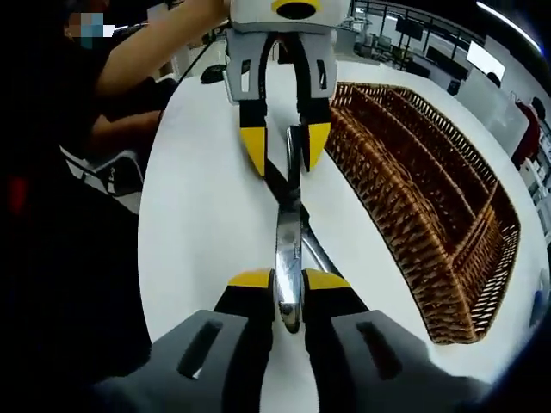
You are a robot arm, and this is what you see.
Compute the depth of point (326, 249) in camera coordinates. (Unit: cm) Leave out the unit. Answer: 14.3
The brown wicker tray at (430, 198): less than 30 centimetres from camera? Answer: Yep
Is it point (416, 140) or point (367, 289) that's farther from the camera? Answer: point (416, 140)
Check if the rounded handle at (318, 247) is closer to camera than point (277, 315). Answer: Nope
What distance separates point (348, 245) from the camera, in cm? Leave out the unit. Answer: 14.5
Need depth of point (251, 222) from the camera. (Unit: cm) Leave out the unit. Answer: 15.6
Please tell me the depth of point (151, 263) as seen from the camera. (Unit: cm) Leave out the unit. Answer: 12.4
